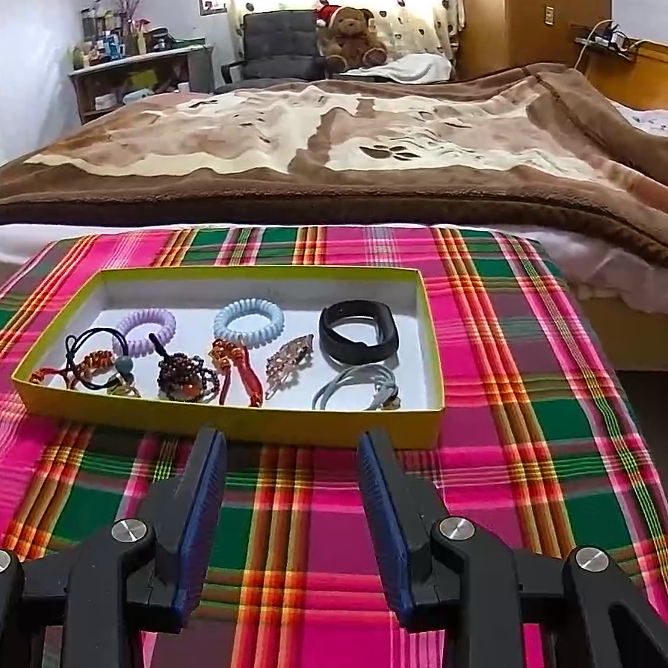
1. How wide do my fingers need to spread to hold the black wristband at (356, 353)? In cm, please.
5.3
